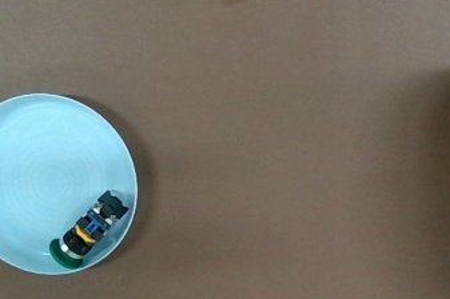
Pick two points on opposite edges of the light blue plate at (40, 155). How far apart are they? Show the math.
Physical span ≈ 18.4 cm
Edges: (46, 95), (46, 274)
Span in pixels = 274 − 95 = 179 px
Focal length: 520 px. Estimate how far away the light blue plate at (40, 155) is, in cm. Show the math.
Distance from the camera = focal length × physical span ÷ span in pixels = 520 × 18.4 ÷ 179 = 53.5 cm
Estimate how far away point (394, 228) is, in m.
0.528
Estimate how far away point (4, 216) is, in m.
0.541
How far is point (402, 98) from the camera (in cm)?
50.8
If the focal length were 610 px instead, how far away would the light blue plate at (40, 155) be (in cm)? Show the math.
Distance from the camera = focal length × physical span ÷ span in pixels = 610 × 18.4 ÷ 179 = 62.7 cm
